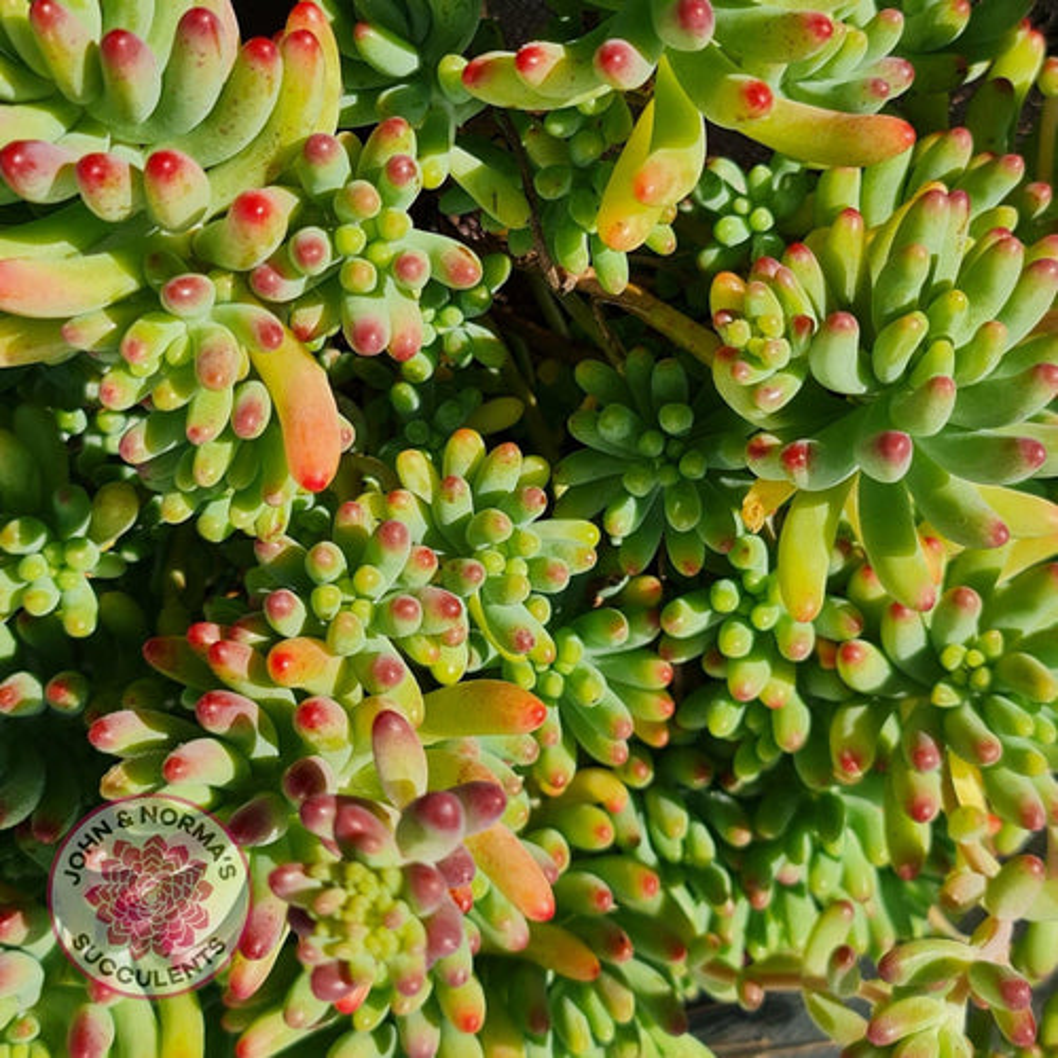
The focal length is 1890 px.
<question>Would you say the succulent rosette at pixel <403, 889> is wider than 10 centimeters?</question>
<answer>nope</answer>
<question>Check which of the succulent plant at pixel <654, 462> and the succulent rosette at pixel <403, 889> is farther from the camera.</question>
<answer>the succulent plant</answer>
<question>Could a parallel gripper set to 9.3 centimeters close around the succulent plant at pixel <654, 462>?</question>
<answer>yep</answer>
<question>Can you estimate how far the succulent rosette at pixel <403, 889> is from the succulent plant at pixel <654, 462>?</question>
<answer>~12.1 centimeters</answer>
